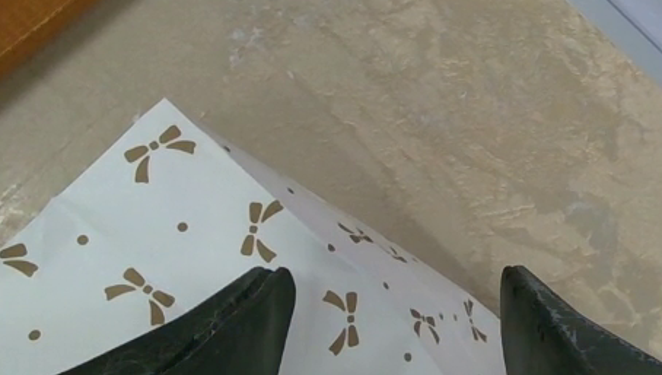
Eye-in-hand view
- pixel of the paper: (x=161, y=258)
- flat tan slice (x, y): flat tan slice not visible
